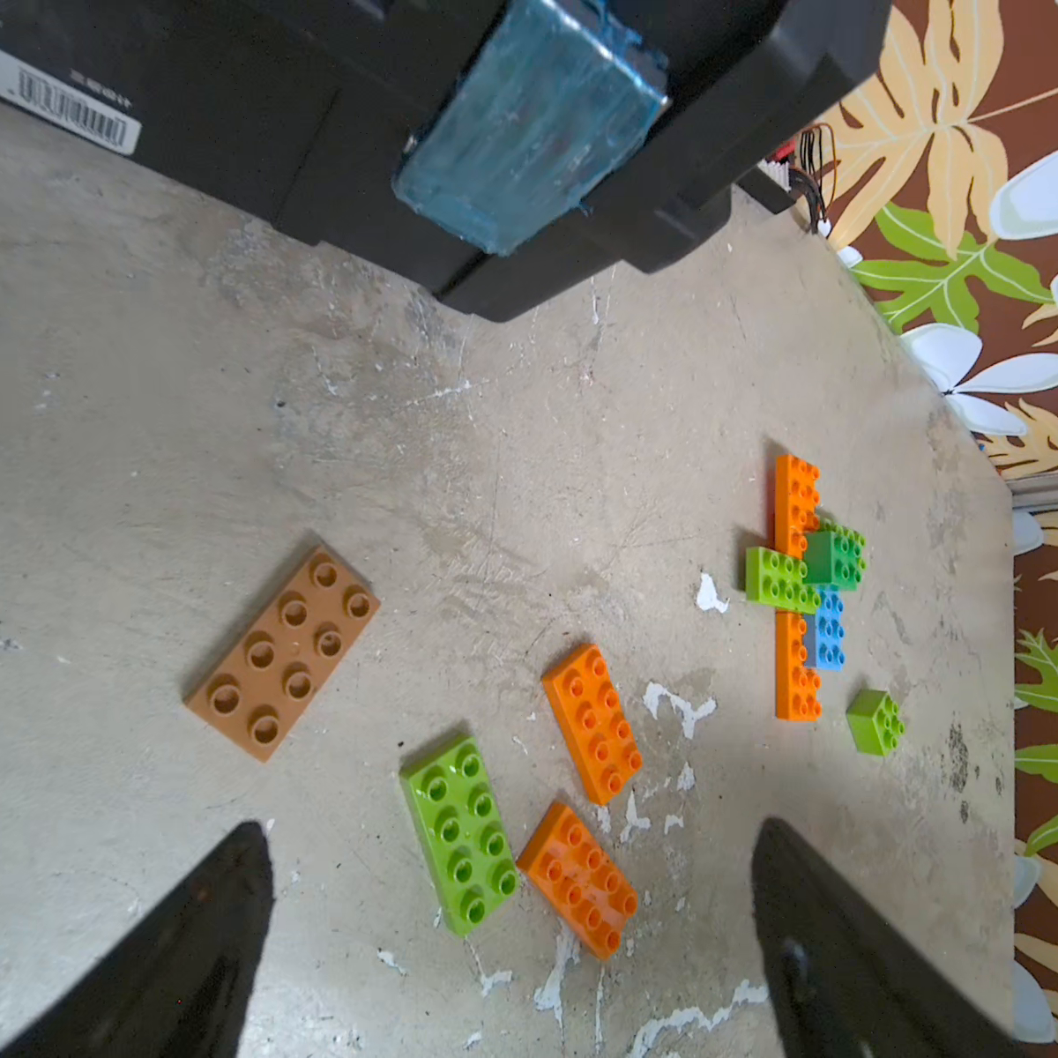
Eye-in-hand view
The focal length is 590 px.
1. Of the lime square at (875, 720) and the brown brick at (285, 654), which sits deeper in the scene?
the lime square
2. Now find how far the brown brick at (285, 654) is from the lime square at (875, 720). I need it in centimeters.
~41.2 centimeters
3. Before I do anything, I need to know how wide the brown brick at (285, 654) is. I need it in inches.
~1.3 inches
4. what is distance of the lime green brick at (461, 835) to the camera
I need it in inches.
~9.1 inches
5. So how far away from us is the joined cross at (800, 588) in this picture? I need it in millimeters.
~374 millimeters
